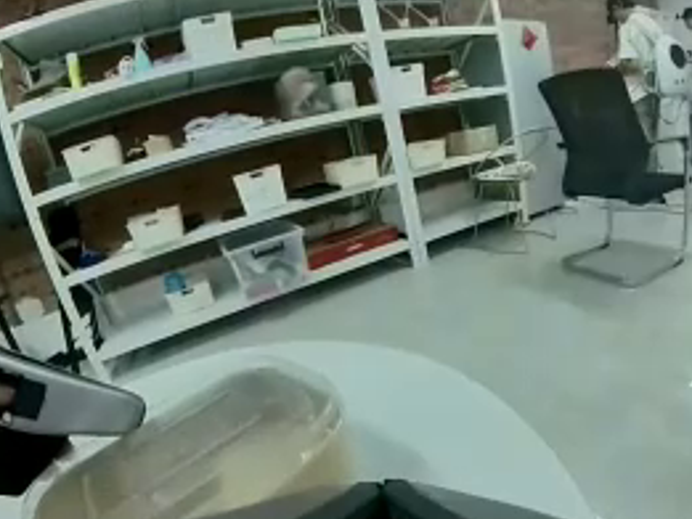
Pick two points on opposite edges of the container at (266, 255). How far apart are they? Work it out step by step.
True span ≈ 36.0 cm
Opposite edges: (235, 270), (303, 248)
Span in pixels = √((303 - 235)² + (270 - 248)²) = 71 px
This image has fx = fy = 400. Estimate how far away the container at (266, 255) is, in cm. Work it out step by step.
Depth = focal length · true span / span in pixels = 400 · 36.0 / 71 = 202.8 cm
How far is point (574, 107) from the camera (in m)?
1.561
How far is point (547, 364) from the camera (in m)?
1.292
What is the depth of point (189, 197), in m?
2.240
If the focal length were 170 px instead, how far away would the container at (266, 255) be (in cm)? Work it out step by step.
Depth = focal length · true span / span in pixels = 170 · 36.0 / 71 = 86.2 cm
